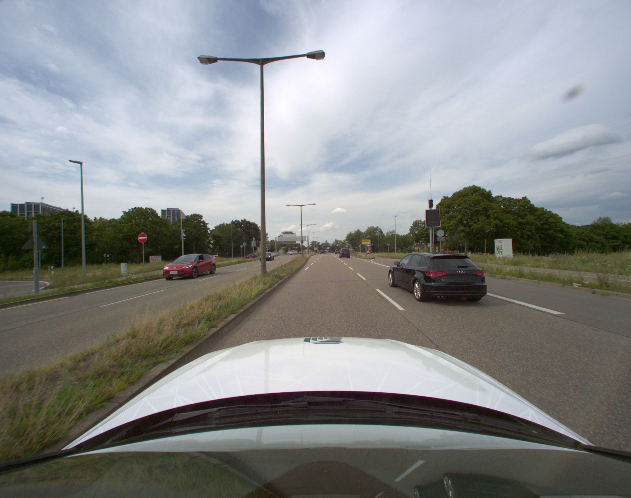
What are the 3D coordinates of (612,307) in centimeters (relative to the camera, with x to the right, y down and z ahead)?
(725, 148, 585)

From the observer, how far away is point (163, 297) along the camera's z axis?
27.1ft

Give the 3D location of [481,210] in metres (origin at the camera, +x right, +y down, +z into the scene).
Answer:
(25.27, -5.66, 37.00)

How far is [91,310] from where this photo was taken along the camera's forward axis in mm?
6897

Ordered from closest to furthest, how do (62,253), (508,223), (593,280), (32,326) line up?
(32,326) < (593,280) < (508,223) < (62,253)

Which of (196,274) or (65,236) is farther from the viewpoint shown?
(65,236)

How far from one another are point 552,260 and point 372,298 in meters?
13.7

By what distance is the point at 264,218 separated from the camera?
34.0 ft

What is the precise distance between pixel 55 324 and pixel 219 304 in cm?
405

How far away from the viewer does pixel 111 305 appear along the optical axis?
7.60 metres

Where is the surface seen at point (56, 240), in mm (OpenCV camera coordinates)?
(-51645, -1319, 46226)

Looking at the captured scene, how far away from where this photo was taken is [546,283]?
31.1ft

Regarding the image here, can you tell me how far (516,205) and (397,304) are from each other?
50037mm

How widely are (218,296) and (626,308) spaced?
33.6ft

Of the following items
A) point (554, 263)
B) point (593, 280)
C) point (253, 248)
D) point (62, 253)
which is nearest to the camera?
point (593, 280)

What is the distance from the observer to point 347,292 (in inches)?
329

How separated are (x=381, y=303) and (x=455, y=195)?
42.1 meters

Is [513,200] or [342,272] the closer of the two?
[342,272]

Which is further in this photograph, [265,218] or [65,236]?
[65,236]

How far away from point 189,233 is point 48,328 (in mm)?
55208

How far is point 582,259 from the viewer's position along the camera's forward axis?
537 inches

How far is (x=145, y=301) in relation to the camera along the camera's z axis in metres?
7.86

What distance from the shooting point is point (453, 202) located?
40298 millimetres
